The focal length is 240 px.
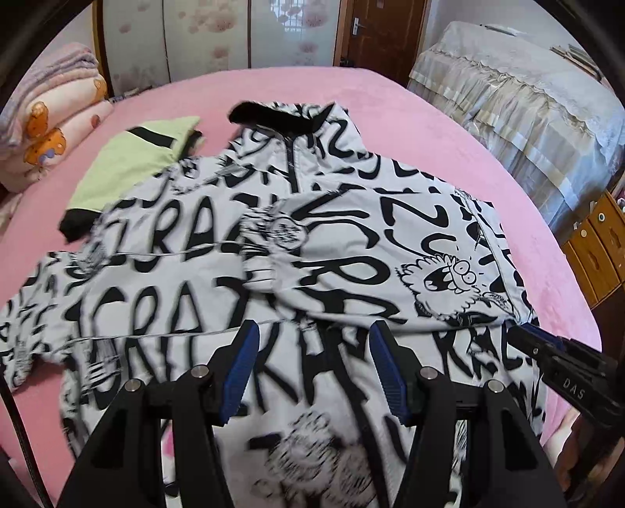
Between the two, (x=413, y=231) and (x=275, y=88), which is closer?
(x=413, y=231)

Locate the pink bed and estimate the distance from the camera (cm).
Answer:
(449,129), 56.4 cm

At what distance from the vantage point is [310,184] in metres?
0.349

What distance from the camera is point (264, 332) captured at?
0.703 ft

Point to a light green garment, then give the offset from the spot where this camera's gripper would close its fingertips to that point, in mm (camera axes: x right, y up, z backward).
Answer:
(132, 164), offset (-341, 226, -205)

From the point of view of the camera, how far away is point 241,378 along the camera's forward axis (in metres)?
0.082

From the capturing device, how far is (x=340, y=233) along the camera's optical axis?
292mm

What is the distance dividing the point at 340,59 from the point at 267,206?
6.665 feet

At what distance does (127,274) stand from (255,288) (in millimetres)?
164

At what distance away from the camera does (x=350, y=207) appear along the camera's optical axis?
0.318m

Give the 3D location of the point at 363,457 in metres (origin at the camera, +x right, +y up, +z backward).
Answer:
(0.041, -0.151, -0.141)

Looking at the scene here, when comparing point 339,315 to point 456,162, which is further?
point 456,162

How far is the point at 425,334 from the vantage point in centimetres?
22.2

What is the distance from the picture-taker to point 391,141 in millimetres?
460

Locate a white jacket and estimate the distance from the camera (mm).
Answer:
(187,296), 230 mm

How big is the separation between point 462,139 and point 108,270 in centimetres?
85.5

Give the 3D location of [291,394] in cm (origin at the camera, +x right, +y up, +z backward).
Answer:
(-1.6, -10.7, -17.8)

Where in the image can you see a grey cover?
(519, 109)

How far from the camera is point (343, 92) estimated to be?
69.8cm

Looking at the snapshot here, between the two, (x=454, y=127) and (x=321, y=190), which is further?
(x=454, y=127)

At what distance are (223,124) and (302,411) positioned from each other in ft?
2.017
